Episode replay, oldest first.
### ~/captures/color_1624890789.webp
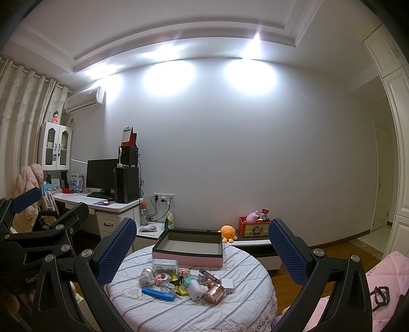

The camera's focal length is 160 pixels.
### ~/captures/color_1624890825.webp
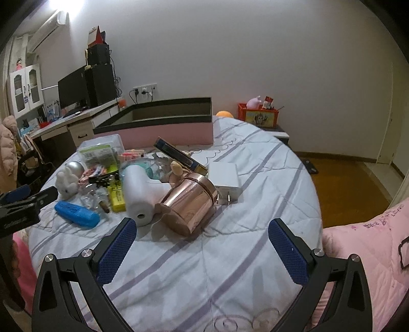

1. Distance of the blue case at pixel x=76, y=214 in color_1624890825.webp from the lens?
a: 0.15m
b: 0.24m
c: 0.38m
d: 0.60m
a
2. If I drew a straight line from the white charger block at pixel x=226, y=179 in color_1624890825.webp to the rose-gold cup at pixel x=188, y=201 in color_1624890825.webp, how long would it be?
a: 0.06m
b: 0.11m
a
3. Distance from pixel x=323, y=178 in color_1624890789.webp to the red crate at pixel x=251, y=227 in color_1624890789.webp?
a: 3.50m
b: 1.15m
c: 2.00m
b
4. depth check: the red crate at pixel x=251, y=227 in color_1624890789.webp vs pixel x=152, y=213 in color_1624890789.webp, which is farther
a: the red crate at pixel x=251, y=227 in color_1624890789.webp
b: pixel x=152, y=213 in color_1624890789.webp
b
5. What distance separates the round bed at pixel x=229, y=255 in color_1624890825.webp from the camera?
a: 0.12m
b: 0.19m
a
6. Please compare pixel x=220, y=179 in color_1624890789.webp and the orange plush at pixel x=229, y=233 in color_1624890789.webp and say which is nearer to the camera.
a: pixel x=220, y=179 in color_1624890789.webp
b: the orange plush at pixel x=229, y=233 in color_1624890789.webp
b
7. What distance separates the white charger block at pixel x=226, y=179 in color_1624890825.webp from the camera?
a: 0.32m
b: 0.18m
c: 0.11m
b
